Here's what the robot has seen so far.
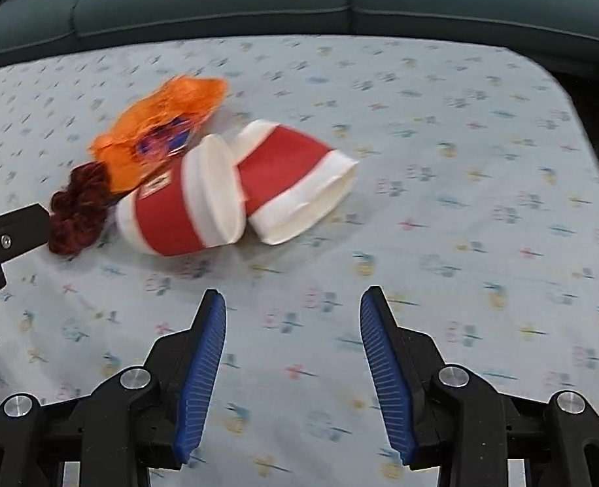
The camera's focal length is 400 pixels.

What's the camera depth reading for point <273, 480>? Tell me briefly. 21.2 centimeters or so.
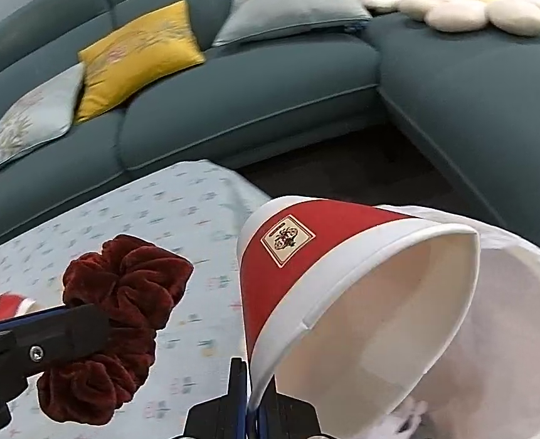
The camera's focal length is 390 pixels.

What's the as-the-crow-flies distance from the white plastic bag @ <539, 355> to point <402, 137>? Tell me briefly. About 108.5 centimeters, straight-line.
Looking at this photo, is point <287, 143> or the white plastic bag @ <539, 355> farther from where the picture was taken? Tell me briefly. Point <287, 143>, by depth.
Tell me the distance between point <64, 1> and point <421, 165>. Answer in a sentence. It comes to 144.7 centimeters.
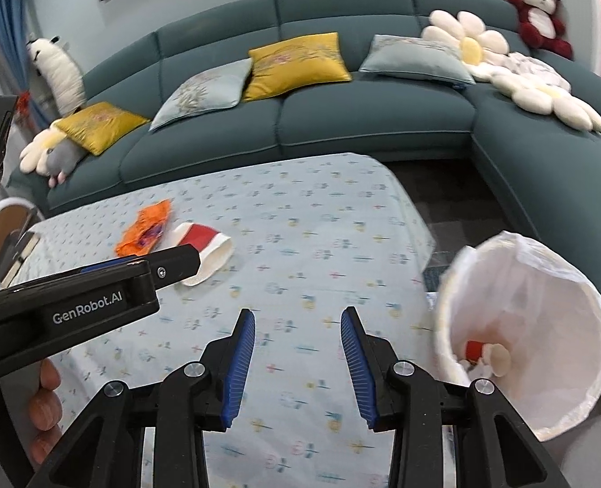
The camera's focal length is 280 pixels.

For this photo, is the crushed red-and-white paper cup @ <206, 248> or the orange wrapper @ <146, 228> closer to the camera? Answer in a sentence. The nearer one is the crushed red-and-white paper cup.
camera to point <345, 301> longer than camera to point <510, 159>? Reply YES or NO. NO
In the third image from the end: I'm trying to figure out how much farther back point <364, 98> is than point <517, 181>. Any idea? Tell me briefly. Roughly 7.0 centimeters.
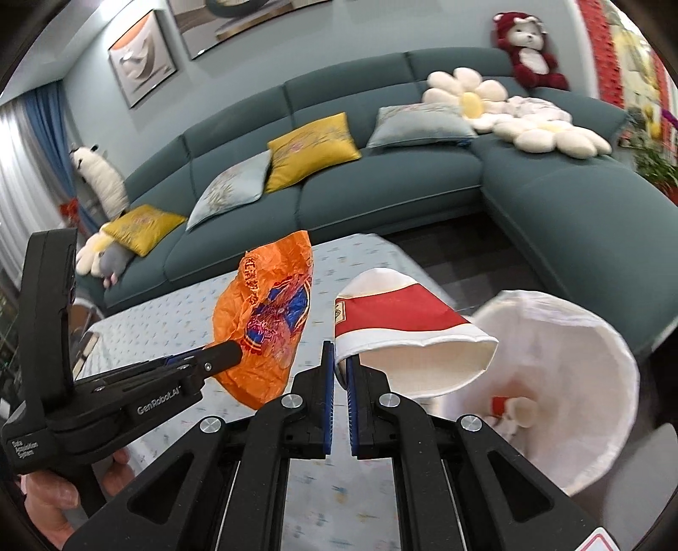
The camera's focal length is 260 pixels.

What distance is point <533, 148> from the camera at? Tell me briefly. 61.1 centimeters or so.
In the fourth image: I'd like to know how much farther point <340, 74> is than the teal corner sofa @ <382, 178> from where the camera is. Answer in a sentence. It's 23.8 centimeters farther away.
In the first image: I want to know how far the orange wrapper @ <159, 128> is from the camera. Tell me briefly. Looks like 36.6 centimeters.
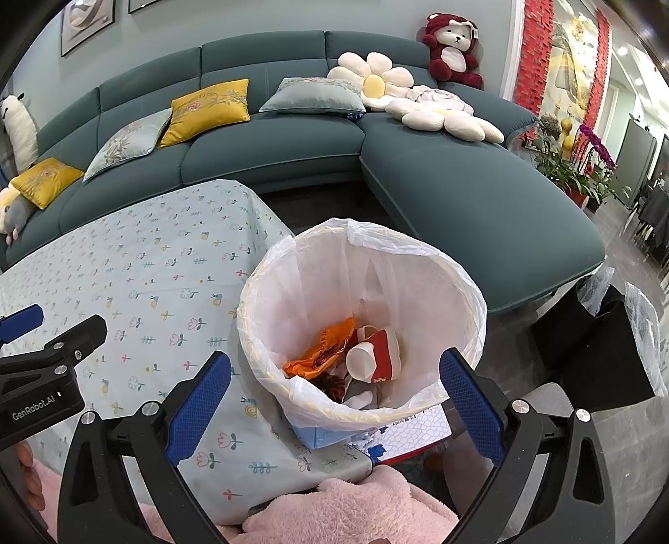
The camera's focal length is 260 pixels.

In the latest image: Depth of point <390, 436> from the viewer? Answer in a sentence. I'd say 38.9 centimeters.
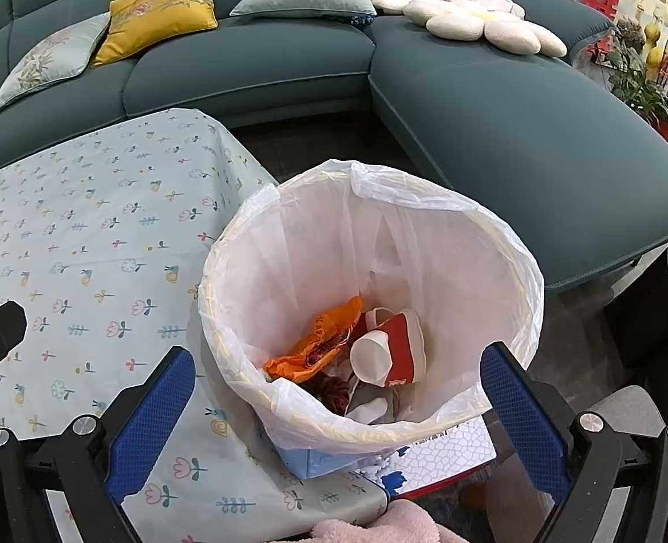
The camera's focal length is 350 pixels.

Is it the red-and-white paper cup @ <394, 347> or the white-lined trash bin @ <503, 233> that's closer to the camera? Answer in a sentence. That would be the white-lined trash bin.
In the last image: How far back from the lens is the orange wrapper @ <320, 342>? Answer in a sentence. It's about 40.7 centimeters away.
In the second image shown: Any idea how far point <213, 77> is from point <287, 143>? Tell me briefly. Just about 26.2 centimeters.
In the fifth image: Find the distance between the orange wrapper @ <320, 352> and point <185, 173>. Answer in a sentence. I get 80.6 centimeters.
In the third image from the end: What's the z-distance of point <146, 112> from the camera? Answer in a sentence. I'd estimate 115.8 centimeters.
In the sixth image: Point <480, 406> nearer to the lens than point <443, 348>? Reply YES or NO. YES
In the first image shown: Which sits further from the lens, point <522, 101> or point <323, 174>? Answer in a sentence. Point <522, 101> sits farther back.
